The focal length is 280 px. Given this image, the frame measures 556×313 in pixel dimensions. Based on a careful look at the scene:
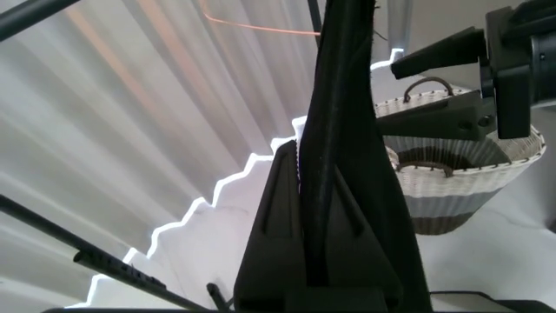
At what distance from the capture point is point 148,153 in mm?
1198

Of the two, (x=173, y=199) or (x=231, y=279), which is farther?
(x=173, y=199)

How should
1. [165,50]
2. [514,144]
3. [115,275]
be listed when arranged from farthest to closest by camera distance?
1. [165,50]
2. [514,144]
3. [115,275]

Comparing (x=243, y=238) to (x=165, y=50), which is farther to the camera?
(x=243, y=238)

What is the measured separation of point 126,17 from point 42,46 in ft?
0.84

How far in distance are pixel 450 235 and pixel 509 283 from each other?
21.4cm

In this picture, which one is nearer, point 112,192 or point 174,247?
point 112,192

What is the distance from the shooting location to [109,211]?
1231 mm

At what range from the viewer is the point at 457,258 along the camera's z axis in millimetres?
1009

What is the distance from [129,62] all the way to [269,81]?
1.991 feet

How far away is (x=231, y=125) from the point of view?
1.38 meters

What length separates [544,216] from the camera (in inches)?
39.71

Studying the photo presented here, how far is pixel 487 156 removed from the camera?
95.3cm

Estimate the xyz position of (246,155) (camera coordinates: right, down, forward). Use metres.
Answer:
(-0.161, -0.017, 1.517)

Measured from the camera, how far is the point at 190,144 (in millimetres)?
1305

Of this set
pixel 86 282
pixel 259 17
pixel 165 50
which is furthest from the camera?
pixel 86 282

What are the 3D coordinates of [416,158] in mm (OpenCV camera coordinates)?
(583, 1, 1169)

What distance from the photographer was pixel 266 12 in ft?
3.81

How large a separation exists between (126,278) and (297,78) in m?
1.14

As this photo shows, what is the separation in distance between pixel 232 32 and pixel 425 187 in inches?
35.53

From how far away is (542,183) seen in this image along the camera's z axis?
3.555 feet

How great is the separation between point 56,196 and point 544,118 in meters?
2.07

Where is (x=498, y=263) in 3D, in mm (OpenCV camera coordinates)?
(763, 363, 961)
